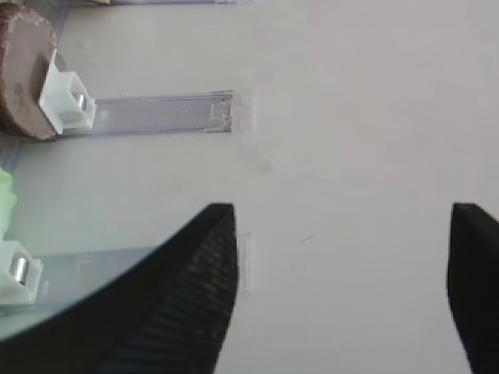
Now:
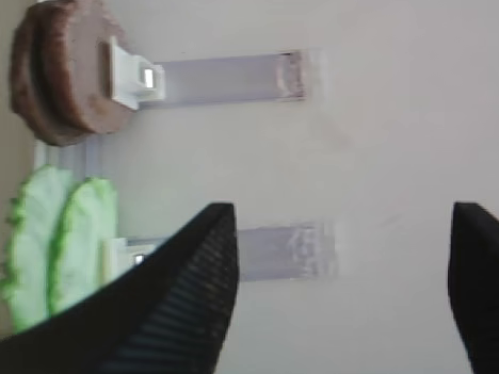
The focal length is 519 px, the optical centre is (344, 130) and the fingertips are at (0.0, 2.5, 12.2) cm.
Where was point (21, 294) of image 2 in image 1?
out of view
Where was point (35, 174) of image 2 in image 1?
out of view
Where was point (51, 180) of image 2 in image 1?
out of view
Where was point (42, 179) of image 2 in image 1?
out of view
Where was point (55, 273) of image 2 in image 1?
out of view
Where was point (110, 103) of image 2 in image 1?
[35, 107]
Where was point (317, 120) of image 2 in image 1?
[241, 151]
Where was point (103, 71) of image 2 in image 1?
[37, 82]
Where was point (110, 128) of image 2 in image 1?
[28, 126]
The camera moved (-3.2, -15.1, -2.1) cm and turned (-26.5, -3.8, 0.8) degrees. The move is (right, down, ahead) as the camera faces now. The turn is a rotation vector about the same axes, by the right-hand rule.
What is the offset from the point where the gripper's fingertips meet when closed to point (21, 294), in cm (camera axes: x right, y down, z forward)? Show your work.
In image 1: out of view, so can't triangulate
Estimated depth ~ 23.5 cm
Right of the camera ~ -14.4 cm
Down from the camera ~ 7.4 cm
Offset = (right, down, depth) - fingertips = (-14.4, 7.4, 23.5) - (0.0, 2.5, 12.2) = (-14.4, 4.9, 11.3) cm
Would closing now pinch that exact spot? no
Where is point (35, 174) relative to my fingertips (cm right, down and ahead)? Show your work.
In image 1: out of view, so can't triangulate
Estimated depth ~ 26.9 cm
Right of the camera ~ -15.8 cm
Down from the camera ~ 2.2 cm
Offset = (right, down, depth) - fingertips = (-15.8, 2.2, 26.9) - (0.0, 2.5, 12.2) = (-15.8, -0.3, 14.7) cm
Would closing now pinch that exact spot? no
